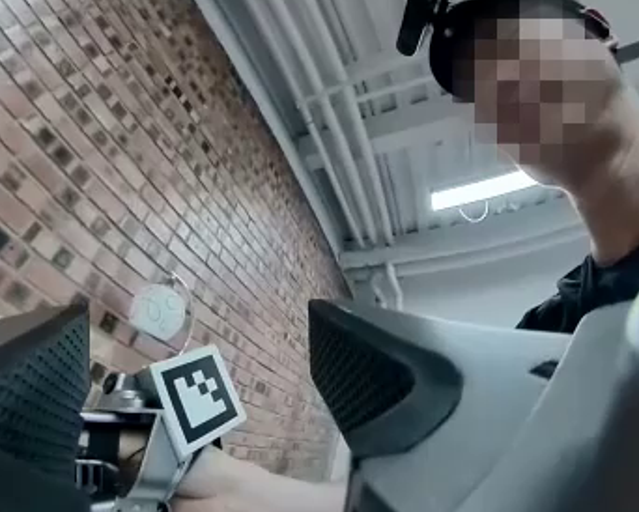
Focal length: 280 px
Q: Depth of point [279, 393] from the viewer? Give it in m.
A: 1.55 m.
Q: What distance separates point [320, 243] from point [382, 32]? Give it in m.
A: 1.64 m.
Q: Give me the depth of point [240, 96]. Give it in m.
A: 1.29 m.
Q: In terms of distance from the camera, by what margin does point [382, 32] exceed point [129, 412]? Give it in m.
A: 1.47 m.
